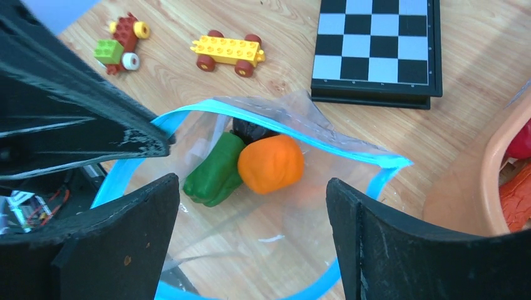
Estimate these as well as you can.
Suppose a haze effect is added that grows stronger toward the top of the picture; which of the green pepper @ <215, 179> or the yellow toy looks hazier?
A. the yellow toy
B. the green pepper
A. the yellow toy

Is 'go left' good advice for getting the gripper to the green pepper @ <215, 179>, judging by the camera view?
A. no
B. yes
B. yes

